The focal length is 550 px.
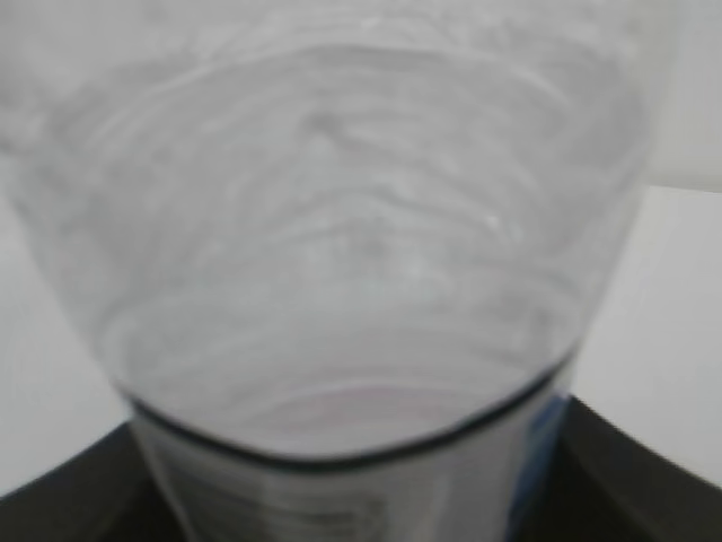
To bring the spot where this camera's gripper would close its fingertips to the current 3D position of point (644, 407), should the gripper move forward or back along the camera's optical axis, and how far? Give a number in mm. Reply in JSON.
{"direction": "forward", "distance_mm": 133}

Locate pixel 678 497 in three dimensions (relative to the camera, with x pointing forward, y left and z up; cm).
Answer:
(6.6, -3.8, -2.9)

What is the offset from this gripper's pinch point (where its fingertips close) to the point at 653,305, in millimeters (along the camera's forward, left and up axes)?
(188, -162, -5)

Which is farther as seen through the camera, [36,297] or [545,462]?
[36,297]

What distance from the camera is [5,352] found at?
12.00 inches

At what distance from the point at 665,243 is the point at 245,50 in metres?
0.30

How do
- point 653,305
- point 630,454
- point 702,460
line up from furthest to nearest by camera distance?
1. point 653,305
2. point 702,460
3. point 630,454

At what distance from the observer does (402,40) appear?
1.119 ft

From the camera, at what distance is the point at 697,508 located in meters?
0.06

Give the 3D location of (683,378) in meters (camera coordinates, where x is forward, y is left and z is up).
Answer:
(0.266, -0.152, -0.061)

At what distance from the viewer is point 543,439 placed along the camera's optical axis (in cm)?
8.5

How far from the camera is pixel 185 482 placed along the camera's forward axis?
0.275 feet

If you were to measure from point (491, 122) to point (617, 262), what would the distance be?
0.12 meters

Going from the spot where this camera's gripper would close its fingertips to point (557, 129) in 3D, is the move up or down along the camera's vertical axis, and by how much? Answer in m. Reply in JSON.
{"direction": "up", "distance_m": 0.100}

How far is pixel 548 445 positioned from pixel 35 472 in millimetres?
245

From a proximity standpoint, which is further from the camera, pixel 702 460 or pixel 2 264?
pixel 2 264

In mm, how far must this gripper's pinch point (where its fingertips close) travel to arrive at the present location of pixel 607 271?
260

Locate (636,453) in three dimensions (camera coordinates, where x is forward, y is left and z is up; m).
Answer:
(0.078, -0.038, -0.028)

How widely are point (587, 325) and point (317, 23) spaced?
23.9 cm

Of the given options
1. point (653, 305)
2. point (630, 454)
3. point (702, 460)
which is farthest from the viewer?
point (653, 305)

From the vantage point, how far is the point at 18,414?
0.886 ft

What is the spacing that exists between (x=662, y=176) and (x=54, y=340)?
42.9 cm

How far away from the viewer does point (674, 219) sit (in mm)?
374

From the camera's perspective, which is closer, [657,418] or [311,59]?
[657,418]

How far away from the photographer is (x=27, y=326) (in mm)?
321

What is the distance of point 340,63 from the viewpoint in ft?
1.15

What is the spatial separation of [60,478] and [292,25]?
32.5 cm
